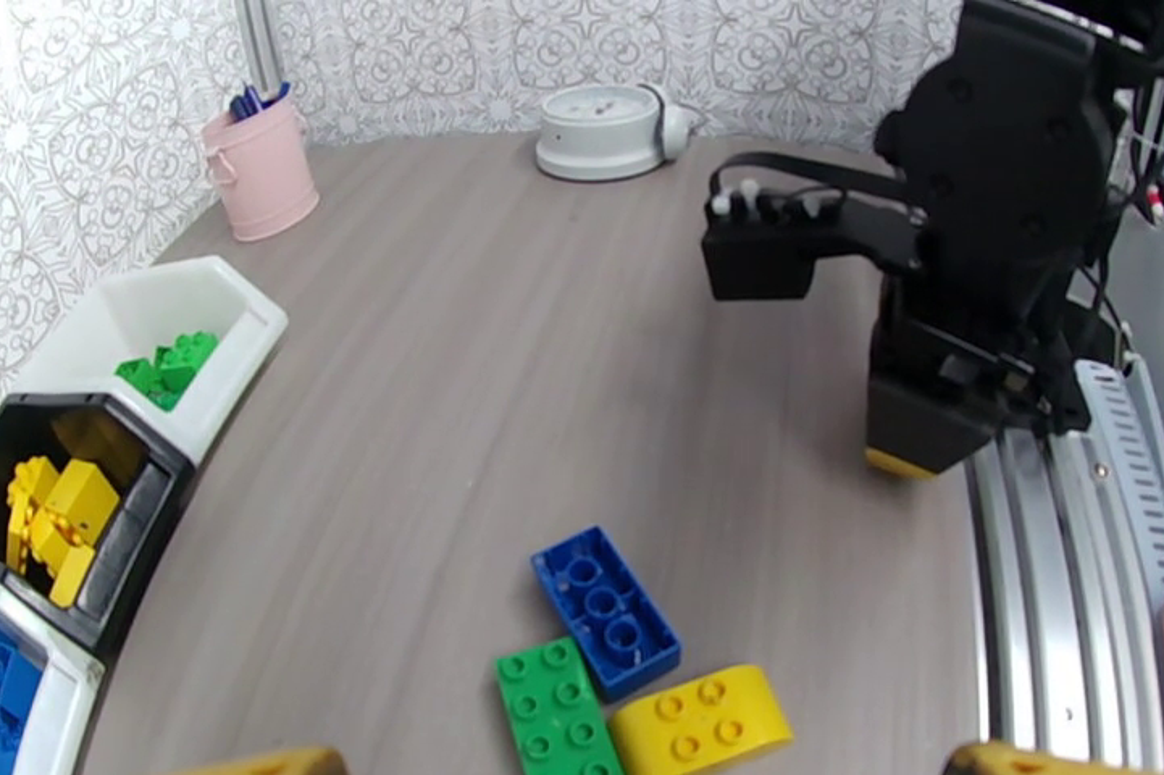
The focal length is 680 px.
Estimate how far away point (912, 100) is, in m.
0.14
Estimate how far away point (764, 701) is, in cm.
22.9
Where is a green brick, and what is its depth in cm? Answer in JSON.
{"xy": [570, 764], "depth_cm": 21.4}
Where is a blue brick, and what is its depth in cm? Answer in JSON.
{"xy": [630, 646], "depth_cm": 24.0}
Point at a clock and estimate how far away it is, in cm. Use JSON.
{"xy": [602, 131], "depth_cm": 49.7}
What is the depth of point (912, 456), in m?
0.27
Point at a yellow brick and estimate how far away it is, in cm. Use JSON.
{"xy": [696, 727], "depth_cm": 22.1}
